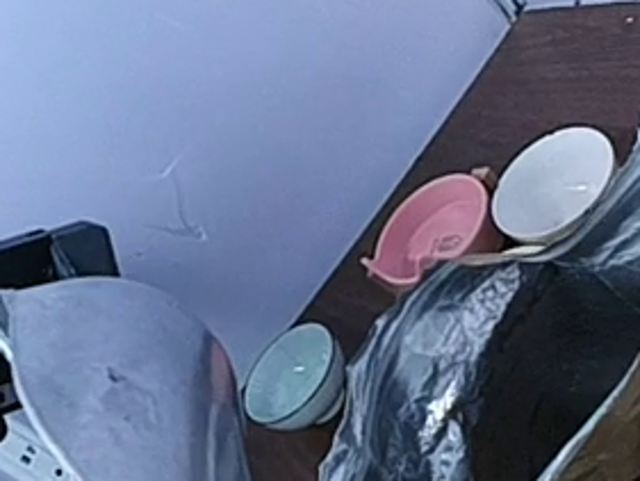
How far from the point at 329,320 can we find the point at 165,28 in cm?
36.4

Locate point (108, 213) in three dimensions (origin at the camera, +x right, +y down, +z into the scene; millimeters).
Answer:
(-227, -28, 809)

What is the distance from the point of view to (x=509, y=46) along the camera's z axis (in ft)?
3.080

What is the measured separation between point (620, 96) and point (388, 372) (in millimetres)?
558

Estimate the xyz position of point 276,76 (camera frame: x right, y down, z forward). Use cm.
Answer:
(-4.9, -18.9, 88.1)

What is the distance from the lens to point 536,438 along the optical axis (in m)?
0.311

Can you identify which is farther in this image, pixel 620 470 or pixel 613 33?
pixel 613 33

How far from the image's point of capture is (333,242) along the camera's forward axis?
0.950 metres

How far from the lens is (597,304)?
0.893 feet

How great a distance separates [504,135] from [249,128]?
28.7cm

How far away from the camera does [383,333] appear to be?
0.908ft

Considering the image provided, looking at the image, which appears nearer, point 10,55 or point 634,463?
point 634,463

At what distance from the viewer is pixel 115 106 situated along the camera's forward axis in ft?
2.607

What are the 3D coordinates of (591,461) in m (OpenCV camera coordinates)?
(0.065, 0.053, 0.174)

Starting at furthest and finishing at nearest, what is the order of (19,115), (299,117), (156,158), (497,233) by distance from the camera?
(299,117) → (156,158) → (19,115) → (497,233)

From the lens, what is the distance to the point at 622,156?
0.674 m

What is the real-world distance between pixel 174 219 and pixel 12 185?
0.185 metres

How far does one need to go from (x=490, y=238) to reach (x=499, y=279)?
401 millimetres

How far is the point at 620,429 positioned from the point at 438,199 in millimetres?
601

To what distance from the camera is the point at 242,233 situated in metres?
0.891

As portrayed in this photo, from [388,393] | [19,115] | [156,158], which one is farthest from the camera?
[156,158]

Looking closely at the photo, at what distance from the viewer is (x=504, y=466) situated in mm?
303

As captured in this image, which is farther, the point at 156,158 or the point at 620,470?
the point at 156,158
